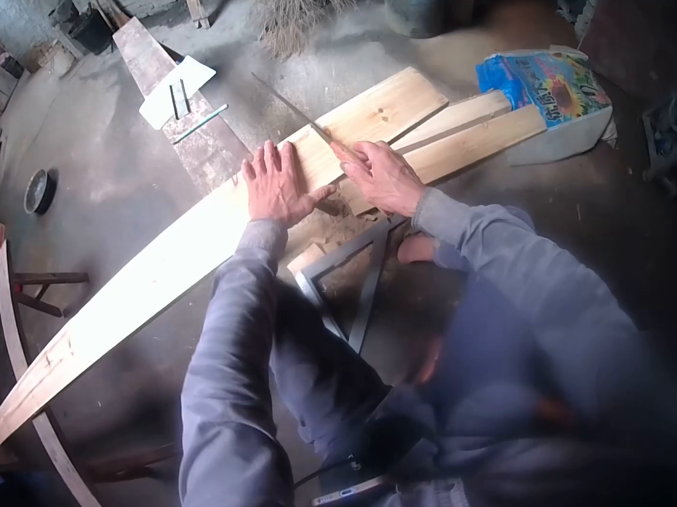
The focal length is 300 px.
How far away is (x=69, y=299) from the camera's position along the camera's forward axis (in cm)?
107.4

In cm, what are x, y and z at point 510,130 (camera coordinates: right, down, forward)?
(68.4, -45.7, 94.5)

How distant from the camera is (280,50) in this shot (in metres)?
1.07

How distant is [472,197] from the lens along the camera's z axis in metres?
0.96

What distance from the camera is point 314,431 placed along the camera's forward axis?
44.1 centimetres

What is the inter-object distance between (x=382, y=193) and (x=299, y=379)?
30.8cm

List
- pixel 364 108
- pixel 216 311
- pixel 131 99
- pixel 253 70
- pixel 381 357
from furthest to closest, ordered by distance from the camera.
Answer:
pixel 131 99, pixel 253 70, pixel 381 357, pixel 364 108, pixel 216 311

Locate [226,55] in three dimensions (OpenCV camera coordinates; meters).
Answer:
(-0.546, -0.981, 1.157)

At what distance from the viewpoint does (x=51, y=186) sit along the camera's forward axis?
1.21 m

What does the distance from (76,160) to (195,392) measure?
1.89 m

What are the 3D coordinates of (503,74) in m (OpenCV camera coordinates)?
(0.743, -0.750, 0.968)

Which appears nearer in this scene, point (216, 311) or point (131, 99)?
point (216, 311)

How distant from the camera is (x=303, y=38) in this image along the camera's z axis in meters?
1.05

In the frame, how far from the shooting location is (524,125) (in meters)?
0.94

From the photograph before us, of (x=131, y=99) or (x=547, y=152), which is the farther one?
(x=131, y=99)

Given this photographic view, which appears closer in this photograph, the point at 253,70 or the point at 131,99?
the point at 253,70

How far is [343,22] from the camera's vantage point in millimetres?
1057

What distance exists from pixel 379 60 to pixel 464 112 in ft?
1.37

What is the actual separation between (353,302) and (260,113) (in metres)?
0.82

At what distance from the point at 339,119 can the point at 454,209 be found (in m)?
0.30

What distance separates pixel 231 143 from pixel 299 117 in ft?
1.96

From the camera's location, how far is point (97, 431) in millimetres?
934

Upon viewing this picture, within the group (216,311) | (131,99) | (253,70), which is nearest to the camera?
(216,311)
